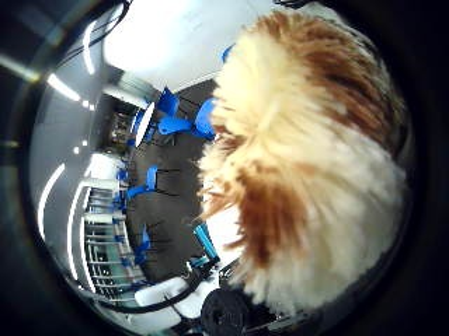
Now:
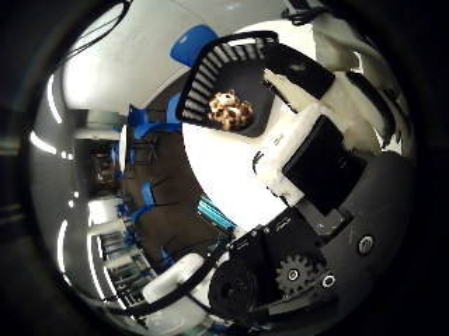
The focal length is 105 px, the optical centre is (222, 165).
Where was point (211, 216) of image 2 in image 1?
[203, 240]
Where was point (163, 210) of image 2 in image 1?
[161, 197]
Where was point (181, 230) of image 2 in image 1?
[170, 220]
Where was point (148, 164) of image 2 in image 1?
[163, 146]
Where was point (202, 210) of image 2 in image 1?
[198, 232]
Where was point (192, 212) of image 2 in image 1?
[187, 210]
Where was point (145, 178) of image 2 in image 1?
[155, 158]
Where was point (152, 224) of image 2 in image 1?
[145, 201]
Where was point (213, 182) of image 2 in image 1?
[218, 225]
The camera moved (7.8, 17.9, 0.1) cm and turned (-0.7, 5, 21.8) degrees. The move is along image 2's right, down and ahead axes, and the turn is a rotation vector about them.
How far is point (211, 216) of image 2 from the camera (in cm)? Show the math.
Same point in image 1: (203, 240)
Lens distortion: too large to triangulate
Depth by eye ≈ 50.9 cm
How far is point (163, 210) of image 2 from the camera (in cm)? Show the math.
Same point in image 1: (161, 197)
Lens distortion: too large to triangulate
Depth by eye ≈ 221.1 cm
